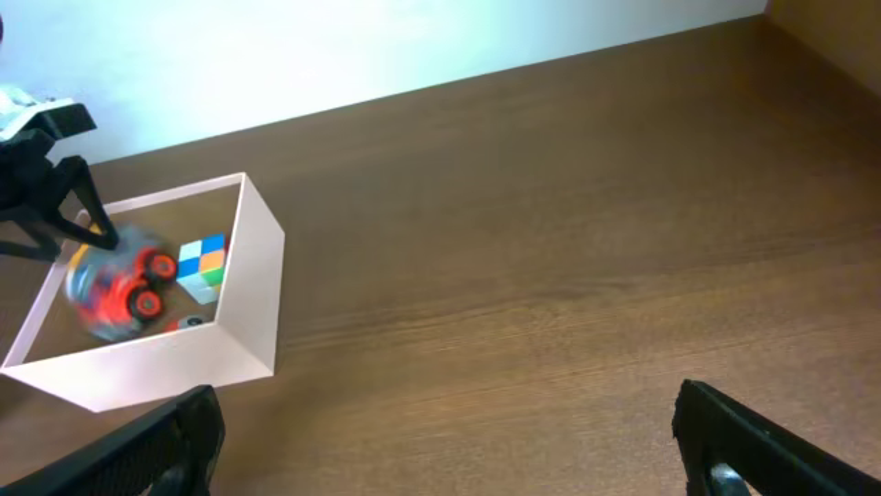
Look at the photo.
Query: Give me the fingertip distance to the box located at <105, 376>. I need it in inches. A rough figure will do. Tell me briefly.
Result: The straight-line distance between the gripper tips and the box located at <105, 376> is 16 inches.
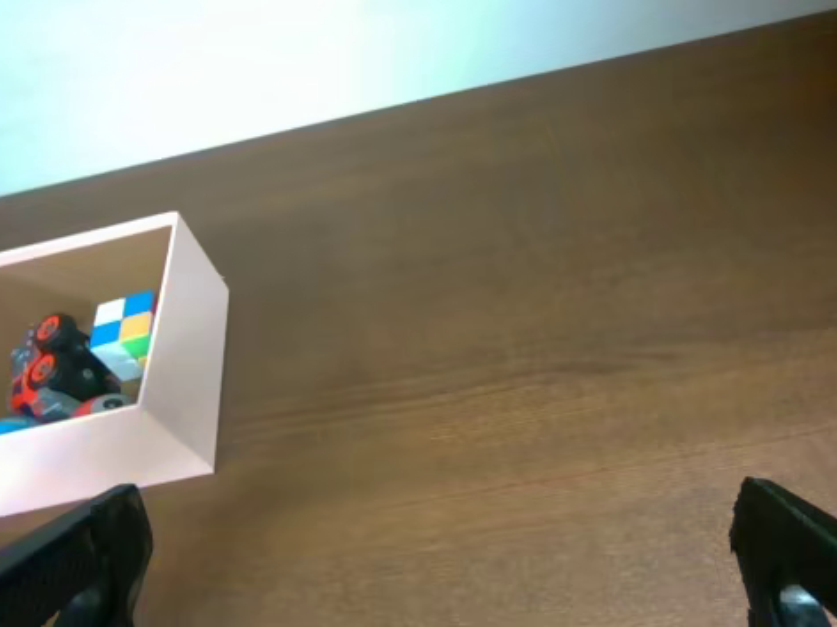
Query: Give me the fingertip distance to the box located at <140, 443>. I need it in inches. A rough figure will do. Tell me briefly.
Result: The straight-line distance between the gripper tips and the box located at <140, 443> is 14 inches.
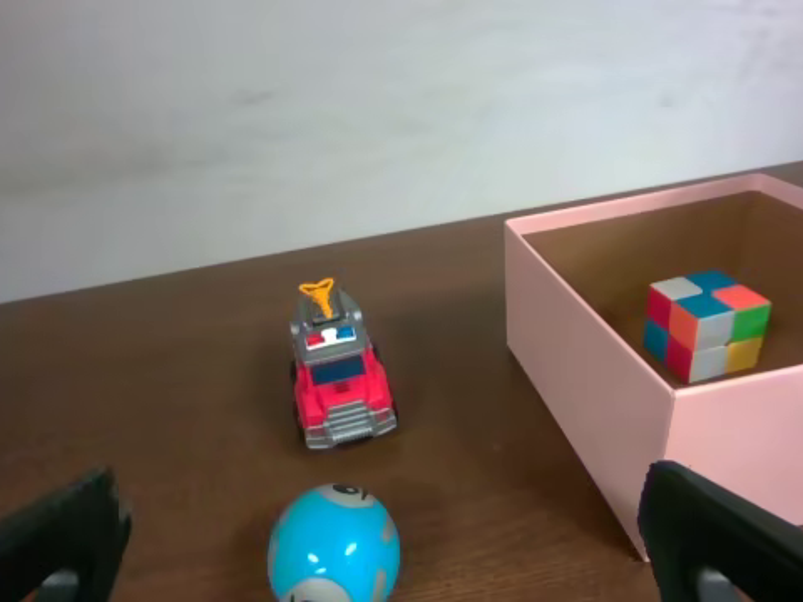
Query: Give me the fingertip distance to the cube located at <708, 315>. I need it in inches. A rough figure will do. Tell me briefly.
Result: The straight-line distance between the gripper tips and the cube located at <708, 315> is 12 inches.
